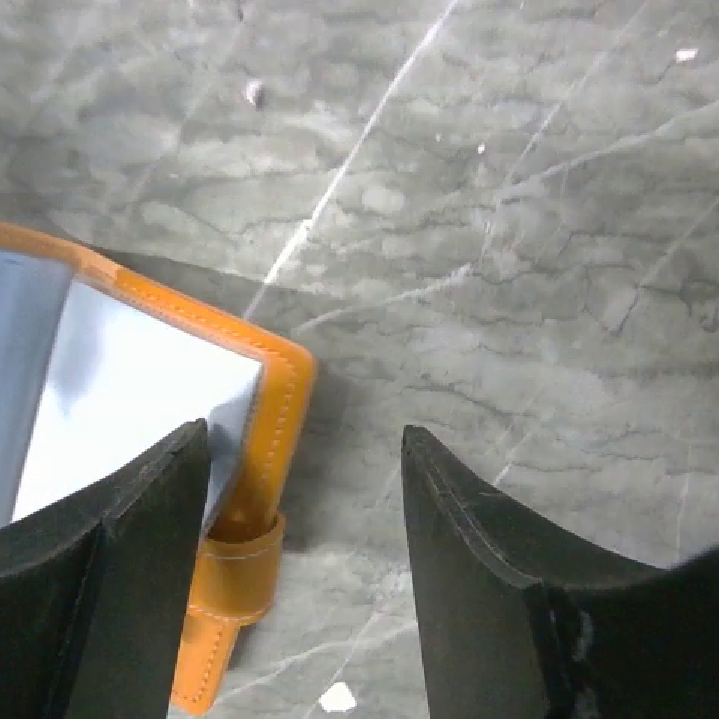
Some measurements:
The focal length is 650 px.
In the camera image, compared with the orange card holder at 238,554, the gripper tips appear higher.
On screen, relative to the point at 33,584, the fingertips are higher.
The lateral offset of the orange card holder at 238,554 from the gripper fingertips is 1.5 centimetres to the left.
